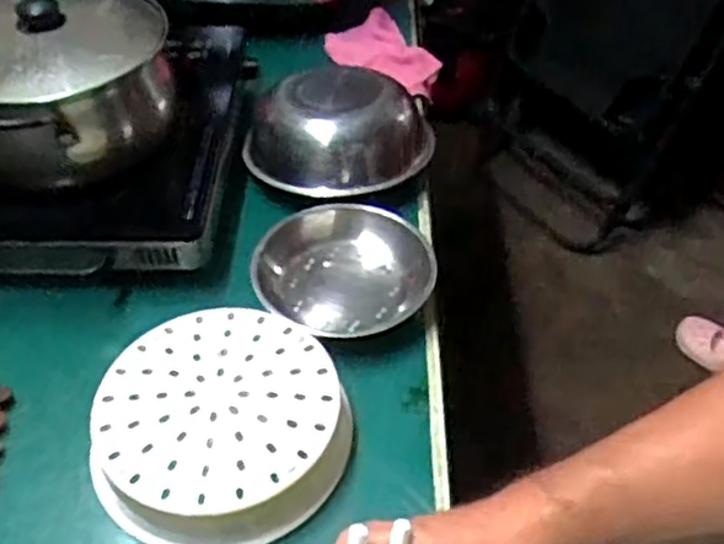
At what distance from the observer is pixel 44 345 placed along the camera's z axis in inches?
28.96

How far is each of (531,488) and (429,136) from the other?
2.041 ft

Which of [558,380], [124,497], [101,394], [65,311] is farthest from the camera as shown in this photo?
[558,380]

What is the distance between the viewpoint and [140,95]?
78.7 centimetres

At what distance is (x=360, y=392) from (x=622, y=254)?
170.2 cm

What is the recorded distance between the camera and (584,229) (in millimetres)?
2278

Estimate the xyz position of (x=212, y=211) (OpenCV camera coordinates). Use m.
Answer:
(-0.155, -0.063, 0.816)

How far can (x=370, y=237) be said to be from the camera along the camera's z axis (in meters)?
0.818

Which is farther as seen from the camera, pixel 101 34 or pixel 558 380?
pixel 558 380

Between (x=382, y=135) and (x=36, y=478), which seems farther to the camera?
(x=382, y=135)

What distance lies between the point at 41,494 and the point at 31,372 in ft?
0.414

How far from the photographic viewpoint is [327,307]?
30.70 inches

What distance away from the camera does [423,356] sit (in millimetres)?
734

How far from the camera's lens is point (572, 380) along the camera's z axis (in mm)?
1917

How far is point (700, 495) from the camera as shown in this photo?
39.1 cm

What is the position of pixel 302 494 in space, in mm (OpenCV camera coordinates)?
(-43, 164, 590)

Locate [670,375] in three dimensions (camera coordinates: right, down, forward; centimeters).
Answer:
(75.2, 25.1, 190.2)

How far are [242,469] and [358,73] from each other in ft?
1.701

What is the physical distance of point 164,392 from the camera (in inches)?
24.99

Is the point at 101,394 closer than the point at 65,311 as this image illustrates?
Yes

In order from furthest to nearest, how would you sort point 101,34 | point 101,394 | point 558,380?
1. point 558,380
2. point 101,34
3. point 101,394

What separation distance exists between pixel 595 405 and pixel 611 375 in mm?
87

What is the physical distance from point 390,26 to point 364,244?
498mm
